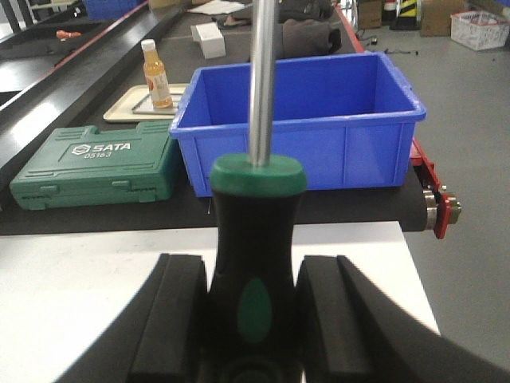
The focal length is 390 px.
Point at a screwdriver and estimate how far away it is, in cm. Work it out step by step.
Pixel: (259, 185)
Edges: (212, 190), (302, 192)
Size in pixels = √((302 − 212)² + (192 − 190)²) = 90 px
Actual size ≈ 2.2 cm
Distance = focal length × actual size / size in pixels = 390 × 2.2 / 90 = 9.5 cm
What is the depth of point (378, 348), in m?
0.076
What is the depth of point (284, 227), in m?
0.099
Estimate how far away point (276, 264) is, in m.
0.149
